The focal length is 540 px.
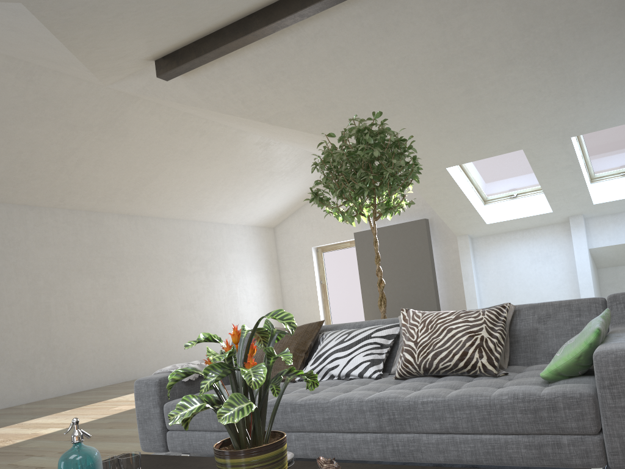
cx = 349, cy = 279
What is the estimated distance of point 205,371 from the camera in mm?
1337

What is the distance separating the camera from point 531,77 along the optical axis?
19.0ft

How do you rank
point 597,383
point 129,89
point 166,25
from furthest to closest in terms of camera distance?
point 129,89, point 166,25, point 597,383

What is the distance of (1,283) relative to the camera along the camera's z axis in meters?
7.32

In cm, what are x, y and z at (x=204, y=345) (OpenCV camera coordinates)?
(-277, 126, 1035)

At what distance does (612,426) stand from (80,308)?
8169 mm

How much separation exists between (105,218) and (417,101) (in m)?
5.53

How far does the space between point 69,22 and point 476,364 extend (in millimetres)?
3569

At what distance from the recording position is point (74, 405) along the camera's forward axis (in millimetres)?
6542

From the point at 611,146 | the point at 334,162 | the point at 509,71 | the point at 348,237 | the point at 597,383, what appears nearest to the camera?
the point at 597,383

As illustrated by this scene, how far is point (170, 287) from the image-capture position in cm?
982

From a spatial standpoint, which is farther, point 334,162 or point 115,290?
point 115,290

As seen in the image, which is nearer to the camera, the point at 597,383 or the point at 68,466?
the point at 68,466

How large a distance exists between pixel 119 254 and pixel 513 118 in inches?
255

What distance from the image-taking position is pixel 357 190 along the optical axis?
3379 mm

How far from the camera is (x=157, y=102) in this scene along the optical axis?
692 centimetres

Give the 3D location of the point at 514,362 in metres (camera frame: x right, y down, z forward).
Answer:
(0.79, 0.40, 2.61)

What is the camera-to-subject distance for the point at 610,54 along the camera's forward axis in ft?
17.8

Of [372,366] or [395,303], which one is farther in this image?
[395,303]

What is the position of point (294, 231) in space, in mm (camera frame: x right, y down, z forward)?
(-1274, -1095, 12434)

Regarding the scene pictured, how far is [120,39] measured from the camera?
4601 millimetres

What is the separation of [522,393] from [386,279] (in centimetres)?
904

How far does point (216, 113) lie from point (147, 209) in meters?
3.23
